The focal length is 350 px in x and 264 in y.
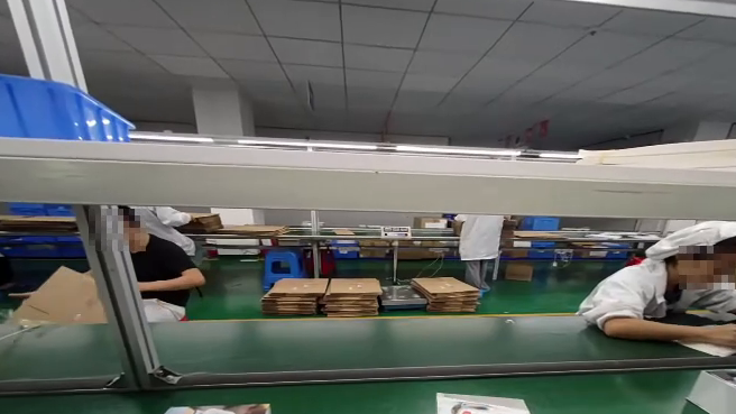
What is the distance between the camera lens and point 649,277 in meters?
1.01

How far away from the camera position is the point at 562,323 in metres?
1.03

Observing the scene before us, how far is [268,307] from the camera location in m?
2.97

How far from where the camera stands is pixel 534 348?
3.514 feet

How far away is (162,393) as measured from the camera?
635 mm

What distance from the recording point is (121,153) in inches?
12.37

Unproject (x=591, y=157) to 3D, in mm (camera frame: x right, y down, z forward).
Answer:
(290, -85, 473)

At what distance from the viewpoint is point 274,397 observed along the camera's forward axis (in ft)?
1.93

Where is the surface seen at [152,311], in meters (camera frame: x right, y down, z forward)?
(-1.167, 0.742, 1.899)

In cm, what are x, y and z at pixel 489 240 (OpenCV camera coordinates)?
(115.0, 40.7, 327.8)

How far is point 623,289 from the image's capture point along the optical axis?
3.219ft

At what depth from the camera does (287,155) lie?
1.068 ft
